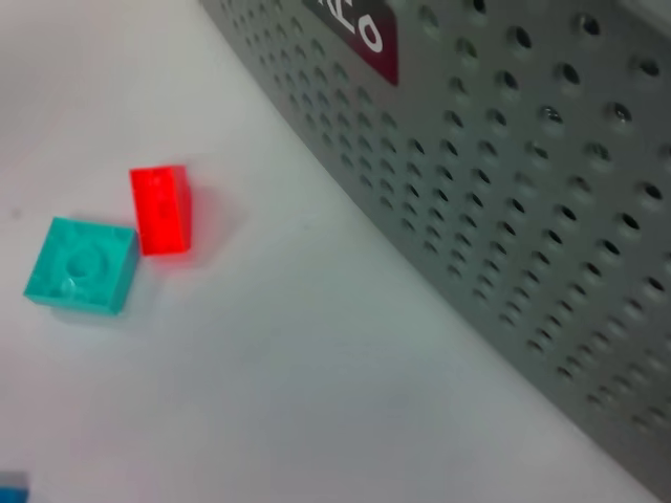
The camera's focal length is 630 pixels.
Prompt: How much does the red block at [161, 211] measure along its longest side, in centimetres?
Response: 3.2 cm.

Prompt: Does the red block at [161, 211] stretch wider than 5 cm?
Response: No.

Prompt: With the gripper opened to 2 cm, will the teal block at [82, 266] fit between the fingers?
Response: No.

